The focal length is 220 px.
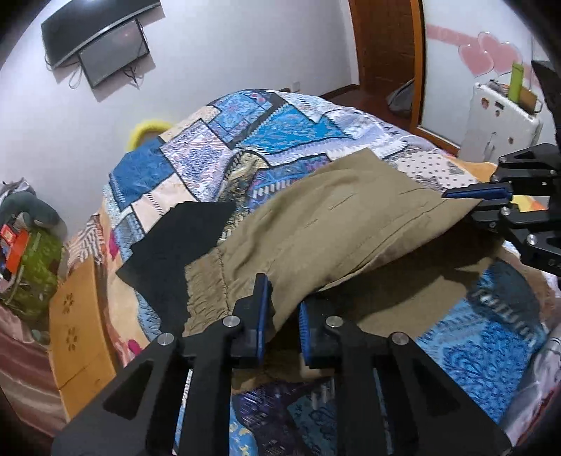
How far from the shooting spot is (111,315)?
308 mm

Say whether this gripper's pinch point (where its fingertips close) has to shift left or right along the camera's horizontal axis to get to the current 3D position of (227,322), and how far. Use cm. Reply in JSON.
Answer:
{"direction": "left", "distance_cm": 2.0}

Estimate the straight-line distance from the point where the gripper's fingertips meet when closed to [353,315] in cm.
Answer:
6.2

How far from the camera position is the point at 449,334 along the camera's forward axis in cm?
11.1

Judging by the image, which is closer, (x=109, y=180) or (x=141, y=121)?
(x=109, y=180)

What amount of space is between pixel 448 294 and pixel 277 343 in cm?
14.2

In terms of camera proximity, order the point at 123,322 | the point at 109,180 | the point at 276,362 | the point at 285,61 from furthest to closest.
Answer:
the point at 285,61 → the point at 109,180 → the point at 123,322 → the point at 276,362

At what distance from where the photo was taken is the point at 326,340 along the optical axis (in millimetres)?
70

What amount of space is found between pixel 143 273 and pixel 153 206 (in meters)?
0.20

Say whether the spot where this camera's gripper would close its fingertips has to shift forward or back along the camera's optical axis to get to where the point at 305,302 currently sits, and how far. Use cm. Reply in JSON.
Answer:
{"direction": "back", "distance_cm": 4.1}

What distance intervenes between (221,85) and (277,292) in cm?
155.8

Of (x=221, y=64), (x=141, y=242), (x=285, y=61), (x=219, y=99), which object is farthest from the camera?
(x=285, y=61)

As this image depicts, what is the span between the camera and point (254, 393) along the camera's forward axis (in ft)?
0.50

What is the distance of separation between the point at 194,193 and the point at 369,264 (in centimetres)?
50.7

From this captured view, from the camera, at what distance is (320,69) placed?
1.62 metres

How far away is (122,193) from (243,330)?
632 millimetres

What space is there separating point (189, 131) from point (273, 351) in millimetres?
670

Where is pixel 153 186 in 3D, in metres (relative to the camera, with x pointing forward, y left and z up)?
(0.517, 0.357, 0.110)

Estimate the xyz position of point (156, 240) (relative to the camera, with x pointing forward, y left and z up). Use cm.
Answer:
(42.3, 28.0, -3.2)

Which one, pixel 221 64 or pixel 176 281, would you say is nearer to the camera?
pixel 176 281

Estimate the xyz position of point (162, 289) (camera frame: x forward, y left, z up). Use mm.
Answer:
(338, 216, -115)

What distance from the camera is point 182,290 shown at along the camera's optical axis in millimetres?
329

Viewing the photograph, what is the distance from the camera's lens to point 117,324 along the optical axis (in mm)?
293

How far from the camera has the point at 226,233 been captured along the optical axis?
0.33 meters

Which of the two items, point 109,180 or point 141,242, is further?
point 109,180

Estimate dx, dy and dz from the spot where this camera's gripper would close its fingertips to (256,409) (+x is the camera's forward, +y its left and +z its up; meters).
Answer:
(0.005, 0.021, -0.125)

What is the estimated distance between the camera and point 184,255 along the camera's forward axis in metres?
0.38
